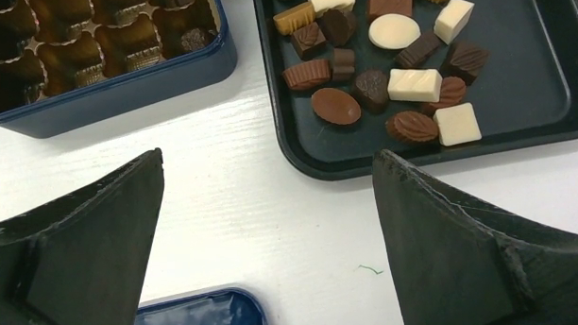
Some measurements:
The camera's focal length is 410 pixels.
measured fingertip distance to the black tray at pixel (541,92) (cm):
27
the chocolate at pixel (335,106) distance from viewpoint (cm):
30
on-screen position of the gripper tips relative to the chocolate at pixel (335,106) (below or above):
below
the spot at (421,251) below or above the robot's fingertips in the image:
below
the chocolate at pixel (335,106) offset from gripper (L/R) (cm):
right 5
